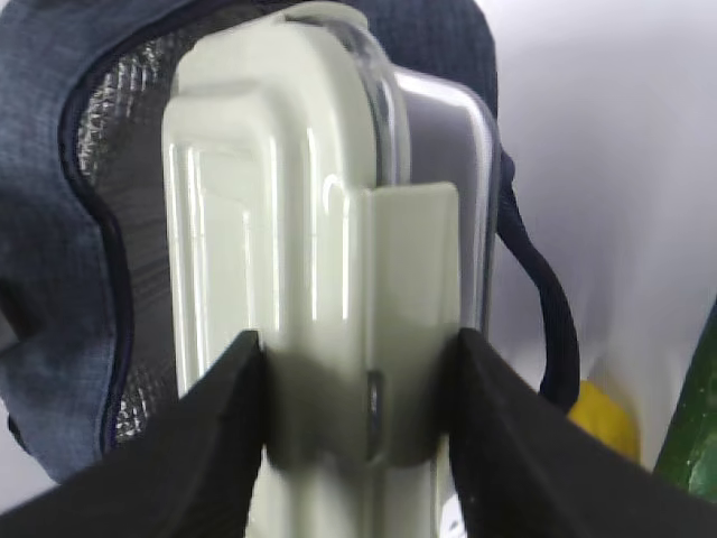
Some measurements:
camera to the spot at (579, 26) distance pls Roughly 322 mm.
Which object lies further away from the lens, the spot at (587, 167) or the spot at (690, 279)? The spot at (587, 167), it's more distant.
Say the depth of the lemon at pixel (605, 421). 241 mm, roughly.
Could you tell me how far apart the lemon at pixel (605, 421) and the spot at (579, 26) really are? Around 221 mm, point to point.
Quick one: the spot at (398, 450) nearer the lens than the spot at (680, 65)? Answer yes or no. yes
